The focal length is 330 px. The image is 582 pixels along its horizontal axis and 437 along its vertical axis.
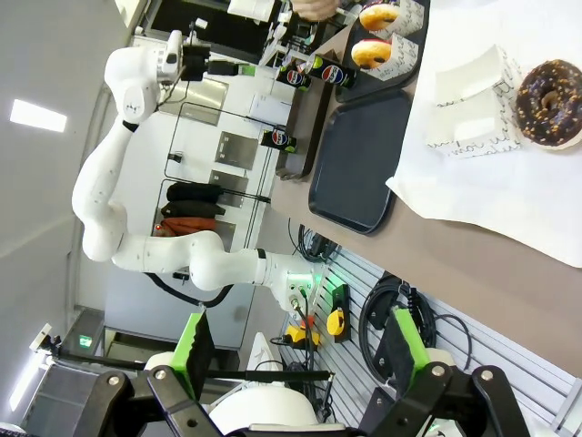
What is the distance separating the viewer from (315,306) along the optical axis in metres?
0.893

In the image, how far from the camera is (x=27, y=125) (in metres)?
1.990

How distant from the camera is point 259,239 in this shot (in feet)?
13.484

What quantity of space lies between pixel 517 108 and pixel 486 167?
75 mm

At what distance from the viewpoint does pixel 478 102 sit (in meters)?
0.293

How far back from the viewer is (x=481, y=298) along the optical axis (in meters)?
0.292

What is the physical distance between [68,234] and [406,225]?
373.0cm

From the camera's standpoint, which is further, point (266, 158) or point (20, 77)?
point (266, 158)

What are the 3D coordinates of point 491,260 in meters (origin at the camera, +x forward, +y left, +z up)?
(0.290, -0.207, -0.032)

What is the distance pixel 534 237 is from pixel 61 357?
69.0cm

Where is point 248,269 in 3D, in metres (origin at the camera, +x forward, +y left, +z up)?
(0.917, 0.104, -0.112)

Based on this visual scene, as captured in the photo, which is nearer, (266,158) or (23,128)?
(23,128)

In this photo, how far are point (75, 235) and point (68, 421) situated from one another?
2121 mm

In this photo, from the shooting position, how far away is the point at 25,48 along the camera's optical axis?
1616 millimetres

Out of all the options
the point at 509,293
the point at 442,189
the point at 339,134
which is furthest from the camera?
the point at 339,134

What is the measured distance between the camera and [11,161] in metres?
1.876

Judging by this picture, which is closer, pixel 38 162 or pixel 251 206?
pixel 38 162

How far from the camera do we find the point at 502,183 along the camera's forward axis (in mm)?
284

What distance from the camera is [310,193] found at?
2.421 ft

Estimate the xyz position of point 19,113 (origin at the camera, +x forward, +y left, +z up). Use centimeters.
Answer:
(182.7, 203.4, 88.1)

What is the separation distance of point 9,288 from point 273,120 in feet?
10.722

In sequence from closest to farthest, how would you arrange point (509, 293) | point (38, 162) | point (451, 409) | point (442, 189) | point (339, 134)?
point (451, 409) → point (509, 293) → point (442, 189) → point (339, 134) → point (38, 162)

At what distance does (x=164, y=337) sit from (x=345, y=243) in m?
3.865
